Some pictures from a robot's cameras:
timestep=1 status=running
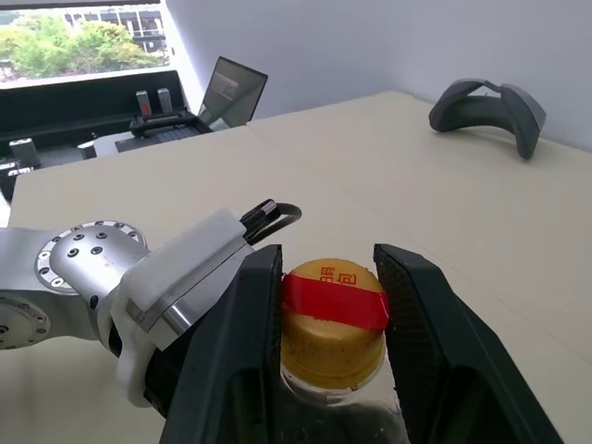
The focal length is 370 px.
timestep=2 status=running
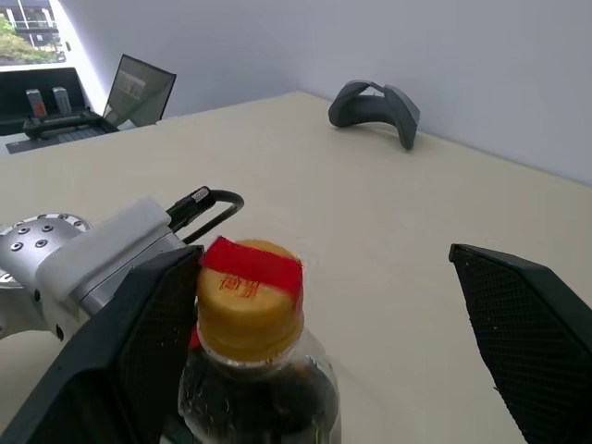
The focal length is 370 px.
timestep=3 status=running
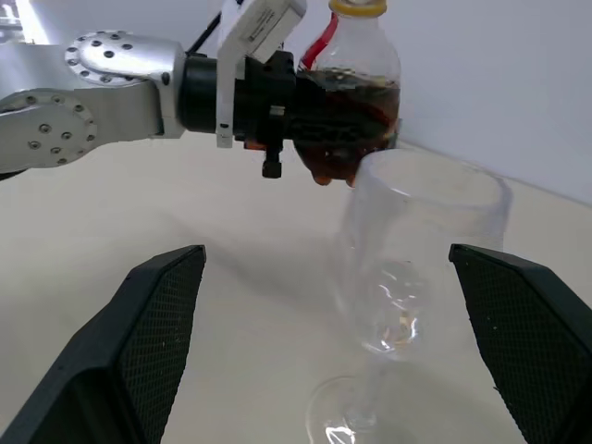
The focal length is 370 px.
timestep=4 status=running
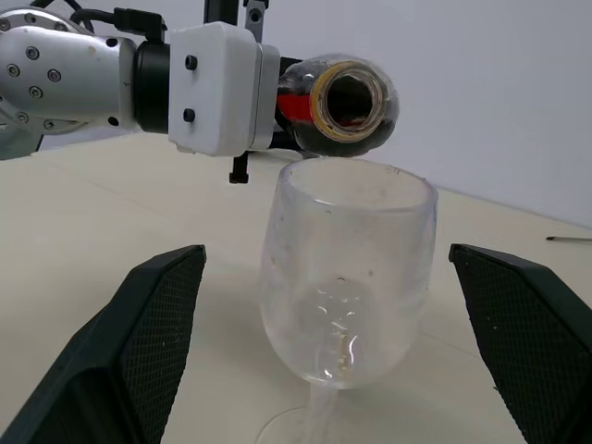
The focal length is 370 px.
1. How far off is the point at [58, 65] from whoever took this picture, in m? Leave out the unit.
0.179
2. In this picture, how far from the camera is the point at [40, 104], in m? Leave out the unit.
0.186
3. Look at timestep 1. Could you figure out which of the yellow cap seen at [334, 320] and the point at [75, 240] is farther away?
point at [75, 240]
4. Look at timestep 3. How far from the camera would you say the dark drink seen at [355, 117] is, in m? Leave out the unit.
0.238
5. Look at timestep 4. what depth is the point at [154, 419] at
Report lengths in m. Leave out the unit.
0.068
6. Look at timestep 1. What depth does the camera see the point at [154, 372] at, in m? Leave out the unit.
0.149
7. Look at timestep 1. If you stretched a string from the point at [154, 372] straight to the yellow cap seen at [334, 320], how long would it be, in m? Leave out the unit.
0.104
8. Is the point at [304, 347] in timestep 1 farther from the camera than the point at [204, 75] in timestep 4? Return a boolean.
false
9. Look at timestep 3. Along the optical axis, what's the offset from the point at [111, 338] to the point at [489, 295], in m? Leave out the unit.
0.026
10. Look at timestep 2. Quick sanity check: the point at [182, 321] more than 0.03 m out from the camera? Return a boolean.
true
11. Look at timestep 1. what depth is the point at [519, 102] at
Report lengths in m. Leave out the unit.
0.557
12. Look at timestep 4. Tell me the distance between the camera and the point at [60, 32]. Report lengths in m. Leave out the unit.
0.180
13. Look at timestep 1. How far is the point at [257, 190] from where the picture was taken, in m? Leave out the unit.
0.510
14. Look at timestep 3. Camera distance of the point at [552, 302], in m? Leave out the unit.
0.066
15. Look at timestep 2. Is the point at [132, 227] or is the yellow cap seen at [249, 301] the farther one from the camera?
point at [132, 227]
